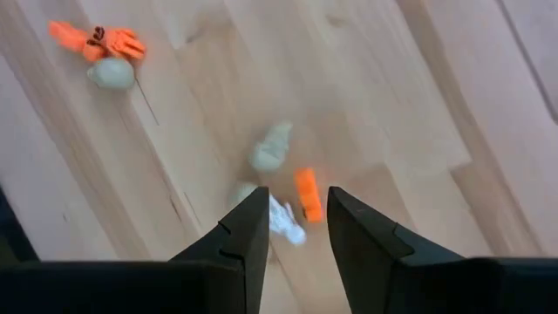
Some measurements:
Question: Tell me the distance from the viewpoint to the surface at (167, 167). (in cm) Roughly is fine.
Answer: 20 cm

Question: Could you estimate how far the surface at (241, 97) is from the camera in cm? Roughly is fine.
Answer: 18 cm

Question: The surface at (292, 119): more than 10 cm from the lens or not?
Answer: yes

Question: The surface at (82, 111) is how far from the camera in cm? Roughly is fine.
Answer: 20 cm

